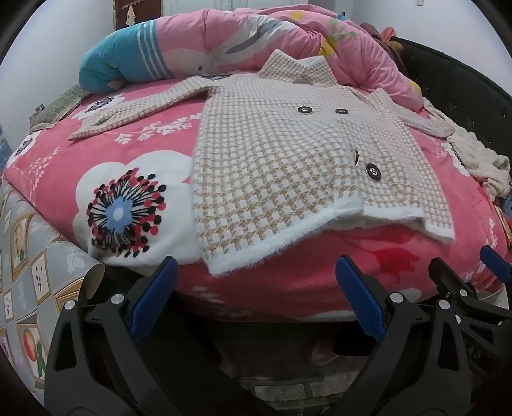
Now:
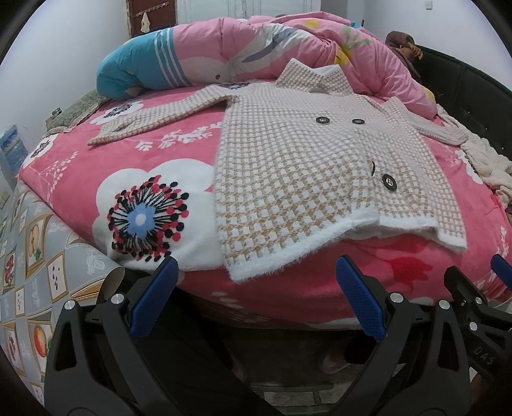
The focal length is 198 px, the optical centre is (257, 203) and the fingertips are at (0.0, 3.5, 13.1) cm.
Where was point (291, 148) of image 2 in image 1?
[271, 136]
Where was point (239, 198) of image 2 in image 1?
[216, 189]
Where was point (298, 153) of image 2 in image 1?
[278, 141]
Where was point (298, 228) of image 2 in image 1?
[278, 219]
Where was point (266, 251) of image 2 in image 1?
[245, 243]
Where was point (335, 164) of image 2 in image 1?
[316, 152]
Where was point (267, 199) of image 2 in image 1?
[245, 189]
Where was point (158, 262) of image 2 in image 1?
[138, 258]
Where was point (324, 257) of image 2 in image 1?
[306, 249]
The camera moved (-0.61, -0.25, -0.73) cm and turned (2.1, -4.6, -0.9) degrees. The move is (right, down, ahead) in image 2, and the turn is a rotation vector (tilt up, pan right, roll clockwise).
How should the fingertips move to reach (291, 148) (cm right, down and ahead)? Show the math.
In image 1: (271, 136)
Lens distortion: small
Corrected for the turn = (271, 136) rotated by (-2.1, 4.6, 0.9) degrees = (288, 144)
Disparity in y = 144 − 148 = -4 px, too small to triangulate
Estimated depth ≈ 25.6 cm
Right of the camera ≈ 4.5 cm
Down from the camera ≈ -7.5 cm
Offset = (right, down, depth) − fingertips = (4.5, -7.5, 25.6) − (0.0, 3.5, 13.1) = (4.5, -11.0, 12.5) cm
Would the fingertips close on that exact spot? no
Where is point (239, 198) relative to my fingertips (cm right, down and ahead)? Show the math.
In image 1: (216, 189)
Lens distortion: small
Corrected for the turn = (216, 189) rotated by (-2.1, 4.6, 0.9) degrees = (233, 196)
Disparity in x = 233 − 239 = -6 px, too small to triangulate
Estimated depth ≈ 21.7 cm
Right of the camera = (x − centre x) × depth / focal length = (239 − 257) × 21.7 / 198 = -2.0 cm
Down from the camera = (y − centre y) × depth / focal length = (198 − 203) × 21.7 / 198 = -0.5 cm
Offset = (right, down, depth) − fingertips = (-2.0, -0.5, 21.7) − (0.0, 3.5, 13.1) = (-2.0, -4.0, 8.6) cm
Would the fingertips close on that exact spot? no
